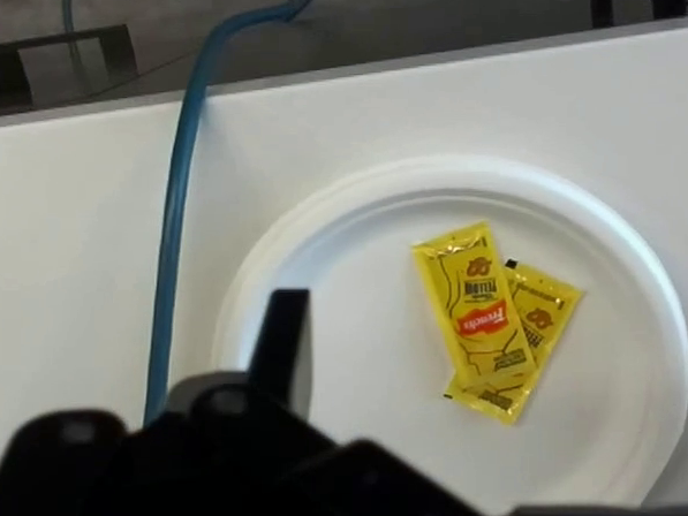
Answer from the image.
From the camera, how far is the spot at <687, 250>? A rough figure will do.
Somewhere near 39 cm.
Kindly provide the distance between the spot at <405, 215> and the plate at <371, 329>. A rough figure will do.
approx 6 cm
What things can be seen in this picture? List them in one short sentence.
There are two yellow packets, a white plate, a white table, a blue cable or hose, and part of a black gripper.
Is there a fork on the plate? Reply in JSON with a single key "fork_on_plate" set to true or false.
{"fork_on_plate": false}
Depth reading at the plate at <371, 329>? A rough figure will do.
Somewhere near 42 cm.
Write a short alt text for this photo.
Two mustard packets lie overlapping on a round white plate on a white table, with a dark gripper in the foreground.
